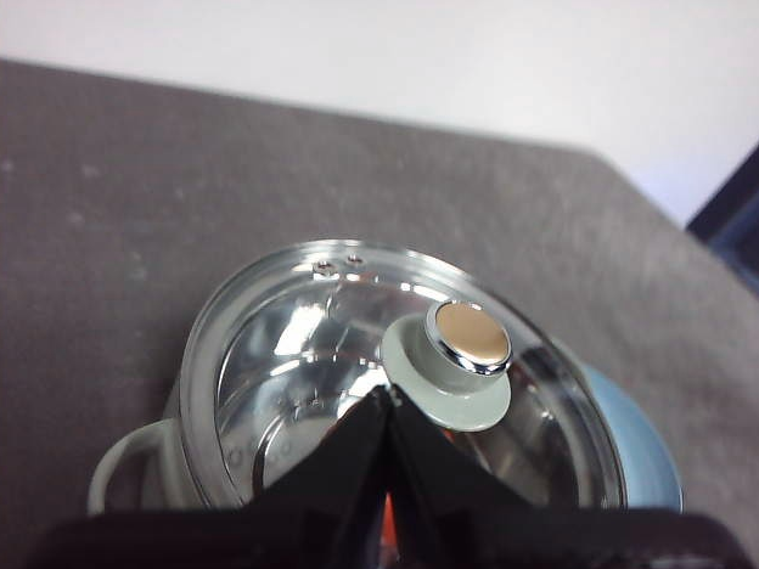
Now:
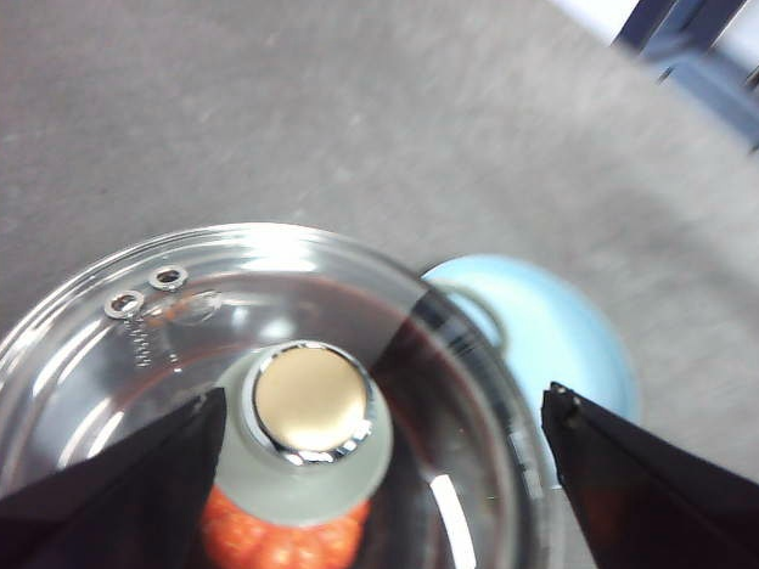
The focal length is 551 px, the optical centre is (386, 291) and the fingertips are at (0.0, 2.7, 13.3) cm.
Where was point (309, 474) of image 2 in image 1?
[456, 392]
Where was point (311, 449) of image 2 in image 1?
[469, 360]
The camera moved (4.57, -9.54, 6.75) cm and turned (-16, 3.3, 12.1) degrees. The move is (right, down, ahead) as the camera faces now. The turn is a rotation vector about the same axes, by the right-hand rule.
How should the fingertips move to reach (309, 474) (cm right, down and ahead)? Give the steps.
Same point in image 1: (456, 392)
Lens distortion: small
With the camera's turn undone = (456, 392) rotated by (16, -3.3, -12.1) degrees = (427, 224)
Parallax in y = 224 − 474 = -250 px
Pixels from centre = 224 − 291 = -67 px
Depth = (focal length × move down − pixels from centre × move ahead) ÷ parallax = (551 × (-9.54) − (-67) × 6.75) ÷ (-250) = (-5256.54 − (-452.25)) ÷ (-250) = -4804.29 ÷ (-250) = 19.2 cm
Right of the camera = (x − centre x) × depth ÷ focal length = (309 − 386) × 19.2 ÷ 551 = -2.7 cm
Down from the camera = (y − centre y) × depth ÷ focal length = (474 − 291) × 19.2 ÷ 551 = 6.4 cm
Offset = (right, down, depth) − fingertips = (-2.7, 6.4, 19.2) − (0.0, 2.7, 13.3) = (-2.7, 3.7, 5.9) cm
Between the fingers? no
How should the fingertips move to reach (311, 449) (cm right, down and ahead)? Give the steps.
Same point in image 1: (469, 360)
Lens distortion: small
With the camera's turn undone = (469, 360) rotated by (16, -3.3, -12.1) degrees = (434, 191)
Parallax in y = 191 − 449 = -258 px
Pixels from centre = 191 − 291 = -100 px
Depth = (focal length × move down − pixels from centre × move ahead) ÷ parallax = (551 × (-9.54) − (-100) × 6.75) ÷ (-258) = (-5256.54 − (-675)) ÷ (-258) = -4581.54 ÷ (-258) = 17.8 cm
Right of the camera = (x − centre x) × depth ÷ focal length = (311 − 386) × 17.8 ÷ 551 = -2.4 cm
Down from the camera = (y − centre y) × depth ÷ focal length = (449 − 291) × 17.8 ÷ 551 = 5.1 cm
Offset = (right, down, depth) − fingertips = (-2.4, 5.1, 17.8) − (0.0, 2.7, 13.3) = (-2.4, 2.4, 4.5) cm
Between the fingers? no
